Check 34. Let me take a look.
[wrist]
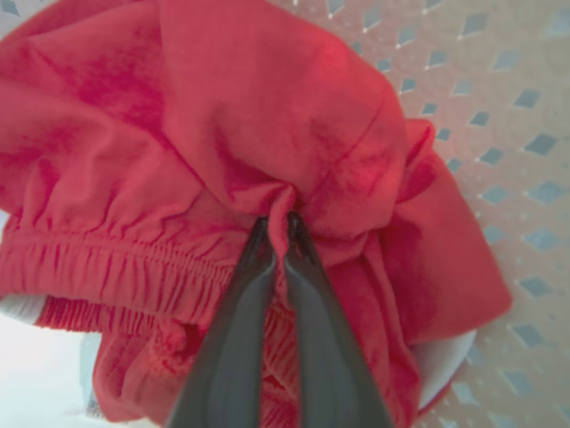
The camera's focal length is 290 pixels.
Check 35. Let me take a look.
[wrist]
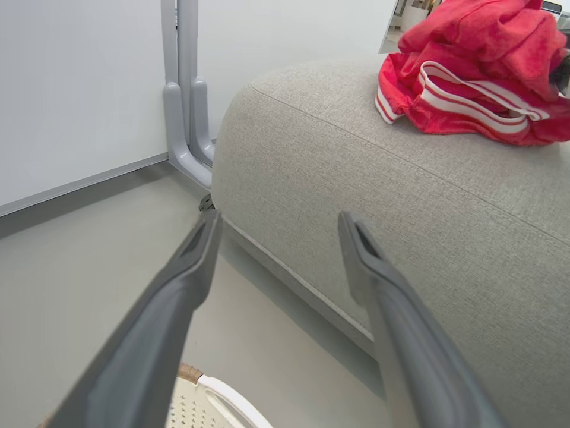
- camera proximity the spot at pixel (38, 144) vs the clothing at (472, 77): The clothing at (472, 77)
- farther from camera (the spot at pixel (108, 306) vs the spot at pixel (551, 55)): The spot at pixel (108, 306)
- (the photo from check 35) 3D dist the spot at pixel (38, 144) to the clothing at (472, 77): 0.613 m
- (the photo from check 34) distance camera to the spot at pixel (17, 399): 0.131 m
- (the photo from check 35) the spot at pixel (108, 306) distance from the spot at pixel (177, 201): 0.277 m
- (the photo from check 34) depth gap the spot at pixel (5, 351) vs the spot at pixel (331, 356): 0.069 m
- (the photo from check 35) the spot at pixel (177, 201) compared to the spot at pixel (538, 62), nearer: The spot at pixel (538, 62)
